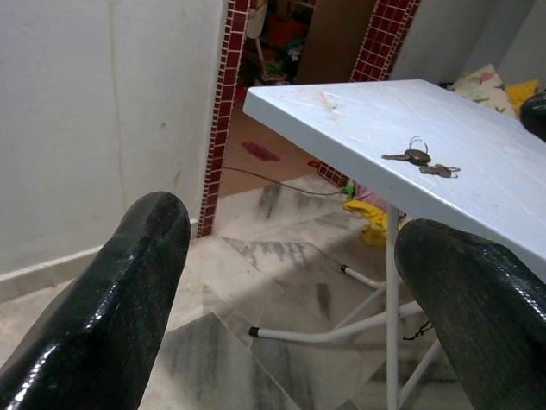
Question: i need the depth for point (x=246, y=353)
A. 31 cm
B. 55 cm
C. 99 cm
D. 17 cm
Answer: C

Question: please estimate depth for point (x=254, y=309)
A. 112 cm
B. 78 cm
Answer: A

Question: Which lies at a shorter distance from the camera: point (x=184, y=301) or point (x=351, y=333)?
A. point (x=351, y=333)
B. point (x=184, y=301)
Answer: A

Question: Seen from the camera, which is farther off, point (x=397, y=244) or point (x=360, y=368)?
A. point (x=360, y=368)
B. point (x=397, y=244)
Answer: A

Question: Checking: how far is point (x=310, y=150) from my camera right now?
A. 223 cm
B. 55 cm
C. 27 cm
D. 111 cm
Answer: B

